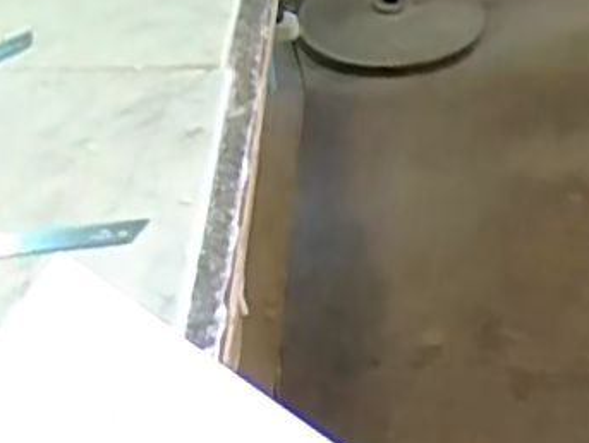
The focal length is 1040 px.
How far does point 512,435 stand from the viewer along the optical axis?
146.7 cm

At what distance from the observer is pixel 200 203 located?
0.570m

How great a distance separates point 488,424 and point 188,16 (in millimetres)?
919

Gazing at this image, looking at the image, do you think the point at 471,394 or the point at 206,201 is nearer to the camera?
the point at 206,201

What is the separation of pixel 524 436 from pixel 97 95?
1.008m

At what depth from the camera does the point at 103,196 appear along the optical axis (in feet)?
1.882

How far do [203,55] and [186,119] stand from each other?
0.065 m

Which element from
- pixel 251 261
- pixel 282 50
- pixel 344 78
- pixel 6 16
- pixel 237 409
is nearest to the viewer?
pixel 237 409

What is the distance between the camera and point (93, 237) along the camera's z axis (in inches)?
21.43

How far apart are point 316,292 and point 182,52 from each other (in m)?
1.024

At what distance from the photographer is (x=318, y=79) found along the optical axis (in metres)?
2.464

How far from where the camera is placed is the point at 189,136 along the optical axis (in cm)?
62.4

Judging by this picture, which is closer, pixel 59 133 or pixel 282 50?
pixel 59 133

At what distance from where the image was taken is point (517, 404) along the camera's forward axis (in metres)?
1.491

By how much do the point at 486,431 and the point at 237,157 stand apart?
0.963 m

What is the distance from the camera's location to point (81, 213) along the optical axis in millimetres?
565

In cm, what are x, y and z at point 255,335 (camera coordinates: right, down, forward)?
(-4.6, 13.5, 122.7)

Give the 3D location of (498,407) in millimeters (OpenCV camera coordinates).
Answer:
(293, 267, 1483)

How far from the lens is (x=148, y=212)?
56.1 centimetres

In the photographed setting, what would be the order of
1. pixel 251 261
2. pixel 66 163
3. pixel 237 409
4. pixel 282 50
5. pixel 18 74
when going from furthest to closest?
1. pixel 282 50
2. pixel 251 261
3. pixel 18 74
4. pixel 66 163
5. pixel 237 409

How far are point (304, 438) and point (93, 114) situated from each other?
0.258m

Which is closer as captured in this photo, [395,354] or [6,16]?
[6,16]

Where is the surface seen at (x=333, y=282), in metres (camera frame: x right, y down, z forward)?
(0.065, 0.100, 1.708)
